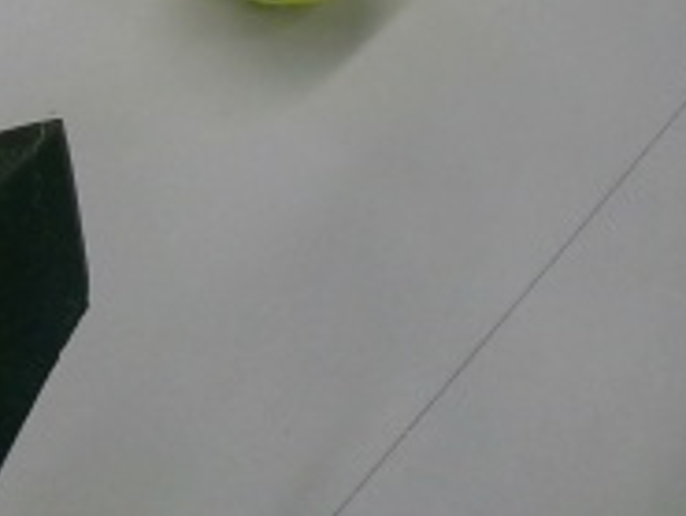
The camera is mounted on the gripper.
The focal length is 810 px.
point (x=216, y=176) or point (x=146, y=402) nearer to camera point (x=146, y=402)
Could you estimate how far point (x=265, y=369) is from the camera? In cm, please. 20.0
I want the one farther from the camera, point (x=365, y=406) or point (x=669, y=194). point (x=669, y=194)
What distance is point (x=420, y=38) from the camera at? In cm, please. 25.2
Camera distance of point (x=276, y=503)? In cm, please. 18.6
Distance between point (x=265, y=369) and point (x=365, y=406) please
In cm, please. 2.6
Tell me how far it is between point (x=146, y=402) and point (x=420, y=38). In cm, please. 13.8
